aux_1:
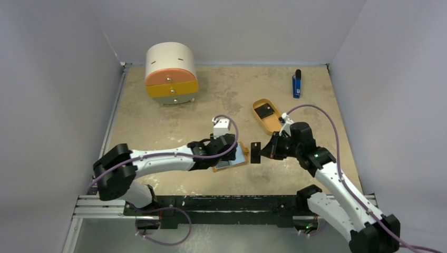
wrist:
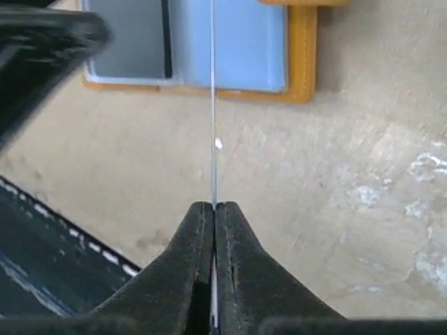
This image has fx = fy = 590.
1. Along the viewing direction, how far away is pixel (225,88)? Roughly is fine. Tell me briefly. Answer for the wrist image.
Looks like 27 centimeters.
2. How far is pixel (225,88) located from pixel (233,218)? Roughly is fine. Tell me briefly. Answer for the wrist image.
Estimated: 15 centimeters.
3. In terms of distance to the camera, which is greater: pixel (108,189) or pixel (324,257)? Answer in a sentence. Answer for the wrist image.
Pixel (108,189) lies farther out.
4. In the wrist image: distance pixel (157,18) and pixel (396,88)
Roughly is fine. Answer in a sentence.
That's roughly 12 centimeters.
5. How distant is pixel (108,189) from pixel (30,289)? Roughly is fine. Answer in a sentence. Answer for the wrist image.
It comes to 12 centimeters.
